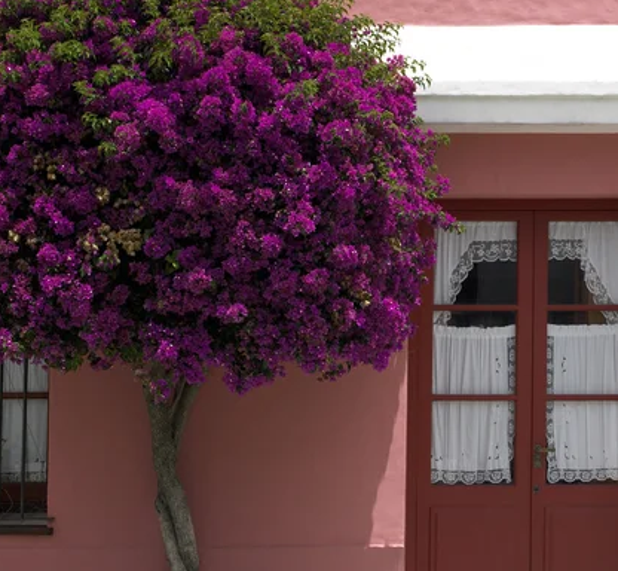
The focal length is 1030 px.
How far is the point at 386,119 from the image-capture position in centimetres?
502

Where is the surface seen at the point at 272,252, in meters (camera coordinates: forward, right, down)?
(4.74, -0.17, -0.15)

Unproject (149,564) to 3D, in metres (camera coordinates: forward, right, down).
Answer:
(6.20, -0.97, 1.69)

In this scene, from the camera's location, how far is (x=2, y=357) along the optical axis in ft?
16.1

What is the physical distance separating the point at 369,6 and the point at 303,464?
2876mm

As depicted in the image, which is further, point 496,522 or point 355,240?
point 496,522

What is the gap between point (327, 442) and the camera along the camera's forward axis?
623cm

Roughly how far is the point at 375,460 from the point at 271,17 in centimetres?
269

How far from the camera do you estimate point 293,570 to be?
6178 mm

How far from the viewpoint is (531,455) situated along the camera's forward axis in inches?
253

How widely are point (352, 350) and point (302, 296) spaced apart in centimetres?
40

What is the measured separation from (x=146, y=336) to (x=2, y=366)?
2025 mm

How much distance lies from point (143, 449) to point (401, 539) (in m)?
1.66

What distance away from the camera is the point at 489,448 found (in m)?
6.48

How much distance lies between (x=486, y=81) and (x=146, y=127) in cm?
234

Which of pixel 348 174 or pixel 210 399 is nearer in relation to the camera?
pixel 348 174

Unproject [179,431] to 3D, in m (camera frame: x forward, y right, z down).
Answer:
(5.86, -0.74, 0.83)

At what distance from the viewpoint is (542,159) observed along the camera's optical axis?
20.7 ft

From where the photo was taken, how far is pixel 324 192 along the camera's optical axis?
16.0ft

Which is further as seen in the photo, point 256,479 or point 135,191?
point 256,479

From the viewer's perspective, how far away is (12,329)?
495cm
